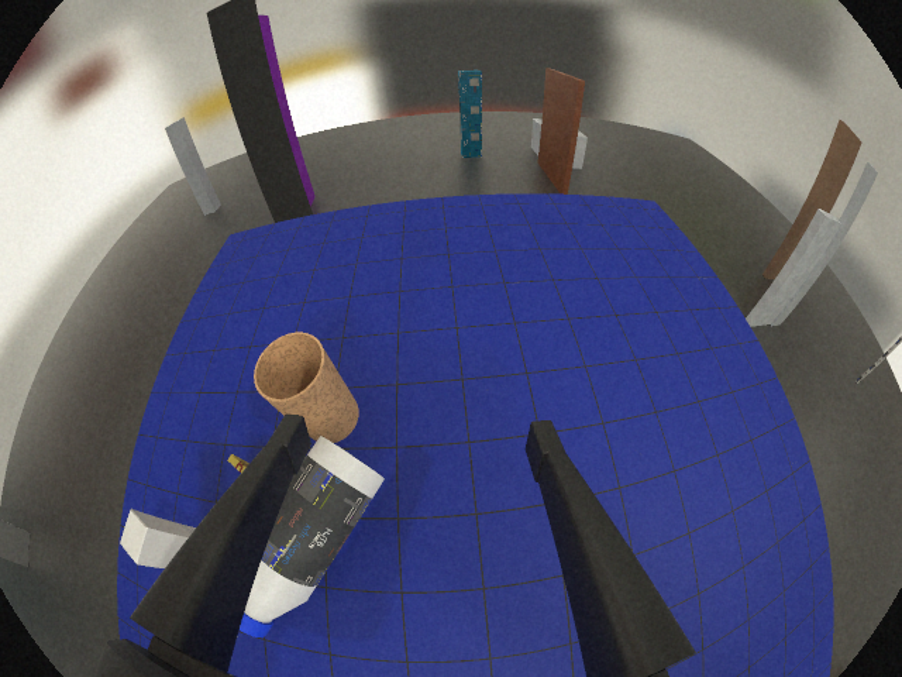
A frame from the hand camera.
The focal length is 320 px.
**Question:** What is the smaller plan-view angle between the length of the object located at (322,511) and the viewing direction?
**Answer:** 31 degrees

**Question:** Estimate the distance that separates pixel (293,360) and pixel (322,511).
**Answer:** 10.3 cm

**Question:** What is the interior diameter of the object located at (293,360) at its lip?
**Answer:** 4.5 cm

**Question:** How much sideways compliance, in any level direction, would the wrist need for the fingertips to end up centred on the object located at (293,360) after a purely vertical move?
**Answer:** 9.3 cm

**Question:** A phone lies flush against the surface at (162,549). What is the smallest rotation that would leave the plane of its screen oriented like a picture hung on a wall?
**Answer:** 0 degrees

